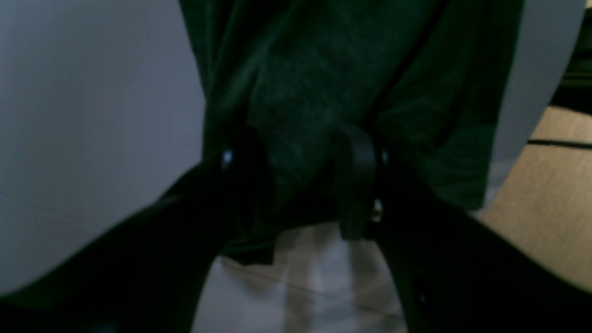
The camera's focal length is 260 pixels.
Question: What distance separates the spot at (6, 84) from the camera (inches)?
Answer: About 6.5 in

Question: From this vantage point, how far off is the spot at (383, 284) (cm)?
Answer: About 17.1 cm

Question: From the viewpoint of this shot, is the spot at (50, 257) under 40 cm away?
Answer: Yes

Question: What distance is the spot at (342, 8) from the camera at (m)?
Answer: About 0.115 m

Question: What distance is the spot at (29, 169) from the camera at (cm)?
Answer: About 17.8 cm

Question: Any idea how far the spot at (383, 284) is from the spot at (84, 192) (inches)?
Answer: About 8.1 in

